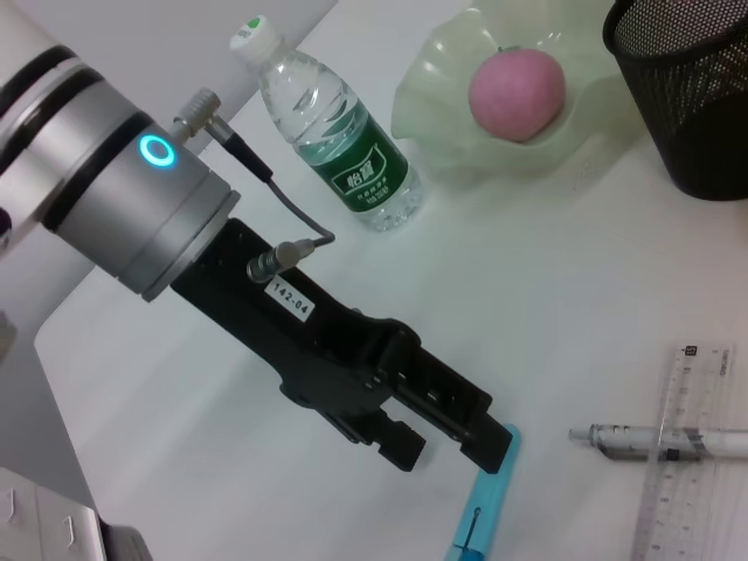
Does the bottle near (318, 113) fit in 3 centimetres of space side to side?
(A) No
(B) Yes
(A)
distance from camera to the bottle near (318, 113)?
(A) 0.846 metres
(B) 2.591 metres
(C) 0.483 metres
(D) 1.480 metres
(C)
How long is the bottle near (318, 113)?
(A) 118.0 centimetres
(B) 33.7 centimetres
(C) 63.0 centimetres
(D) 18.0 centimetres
(D)
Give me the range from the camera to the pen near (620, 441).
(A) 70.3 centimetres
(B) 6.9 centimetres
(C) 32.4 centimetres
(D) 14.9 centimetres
(C)
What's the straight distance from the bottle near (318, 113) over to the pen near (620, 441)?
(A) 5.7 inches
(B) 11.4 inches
(B)
